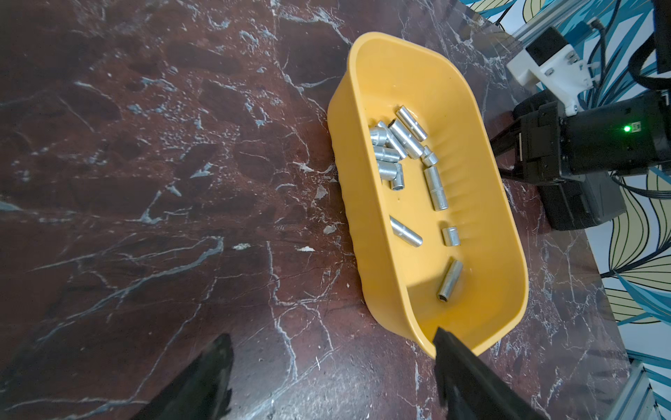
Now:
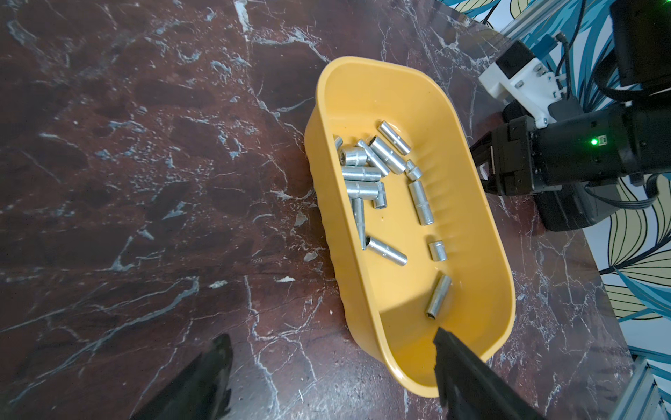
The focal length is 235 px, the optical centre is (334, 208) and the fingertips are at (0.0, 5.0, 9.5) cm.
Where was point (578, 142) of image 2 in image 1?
[610, 129]
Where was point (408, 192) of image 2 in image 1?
[423, 177]
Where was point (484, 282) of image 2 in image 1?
[496, 268]
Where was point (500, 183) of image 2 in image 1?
[526, 169]
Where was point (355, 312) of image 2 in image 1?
[376, 284]
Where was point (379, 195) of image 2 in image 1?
[397, 176]
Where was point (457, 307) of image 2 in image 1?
[468, 292]
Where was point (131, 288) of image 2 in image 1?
[159, 241]
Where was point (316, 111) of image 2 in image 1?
[345, 84]
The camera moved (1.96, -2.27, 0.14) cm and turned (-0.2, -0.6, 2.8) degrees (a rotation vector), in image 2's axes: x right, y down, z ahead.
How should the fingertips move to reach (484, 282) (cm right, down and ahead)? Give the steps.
Same point in image 1: (496, 268)
Lens distortion: small
With the camera's turn undone = (496, 268) rotated by (0.2, 0.6, -2.8) degrees = (502, 259)
Shift in y = 259 − 282 = -23 px
Pixels from centre = 259 − 208 = 51 px
Depth = (focal length × move down − pixels from centre × move ahead) / shift = (235 × (-2.27) − 51 × 0.14) / (-23) = (-533.45 − 7.14) / (-23) = -540.59 / (-23) = 23.5 cm
Right of the camera ≈ 14.9 cm
Down from the camera ≈ 6.9 cm
From the fingertips = (right, down, depth) − fingertips = (14.9, 6.9, 23.5) − (0.0, 5.0, 9.5) = (14.9, 1.9, 14.0) cm
Would closing now pinch that exact spot? no
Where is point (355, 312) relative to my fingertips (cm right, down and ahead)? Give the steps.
Same point in image 1: (376, 284)
Lens distortion: small
With the camera's turn undone = (376, 284) rotated by (0.2, 0.6, -2.8) degrees = (382, 281)
Shift in y = 281 − 312 = -31 px
Pixels from centre = 281 − 208 = 73 px
Depth = (focal length × move down − pixels from centre × move ahead) / shift = (235 × (-2.27) − 73 × 0.14) / (-31) = (-533.45 − 10.22) / (-31) = -543.67 / (-31) = 17.5 cm
Right of the camera ≈ 1.6 cm
Down from the camera ≈ 7.2 cm
From the fingertips = (right, down, depth) − fingertips = (1.6, 7.2, 17.5) − (0.0, 5.0, 9.5) = (1.6, 2.2, 8.0) cm
Would closing now pinch that exact spot? no
